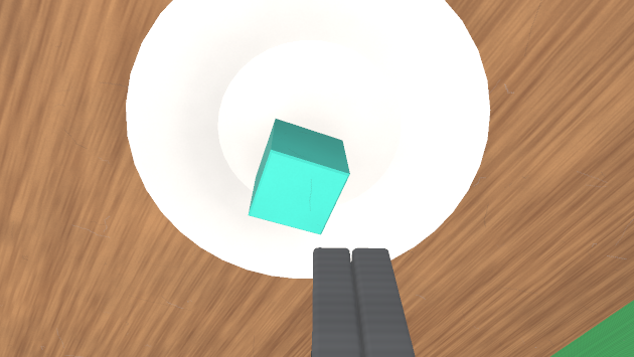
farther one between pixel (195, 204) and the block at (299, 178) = pixel (195, 204)
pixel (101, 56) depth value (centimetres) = 15.8
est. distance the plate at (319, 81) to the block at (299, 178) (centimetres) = 4.4
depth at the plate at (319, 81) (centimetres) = 16.3
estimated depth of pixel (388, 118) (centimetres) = 17.3
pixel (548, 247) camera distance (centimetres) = 22.3
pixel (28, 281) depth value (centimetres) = 22.1
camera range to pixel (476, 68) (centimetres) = 14.6
